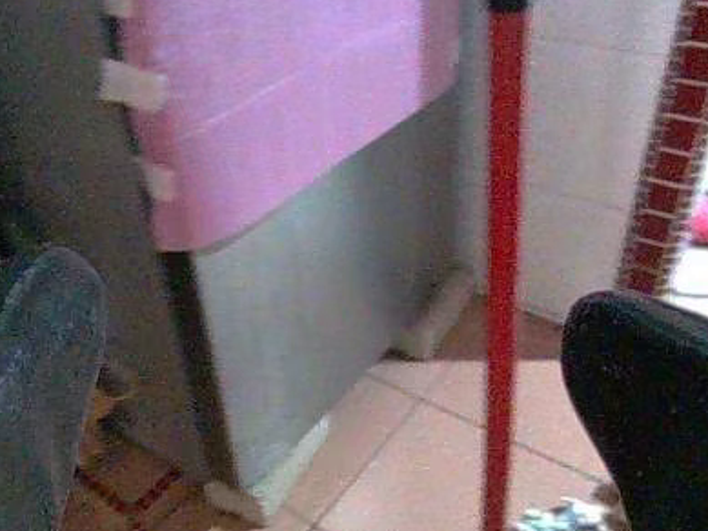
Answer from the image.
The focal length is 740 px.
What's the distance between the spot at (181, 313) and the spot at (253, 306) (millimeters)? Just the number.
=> 88
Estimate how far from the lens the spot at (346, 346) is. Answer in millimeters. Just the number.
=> 1056
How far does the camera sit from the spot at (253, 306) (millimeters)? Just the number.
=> 833
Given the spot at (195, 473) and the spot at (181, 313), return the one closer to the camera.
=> spot at (181, 313)
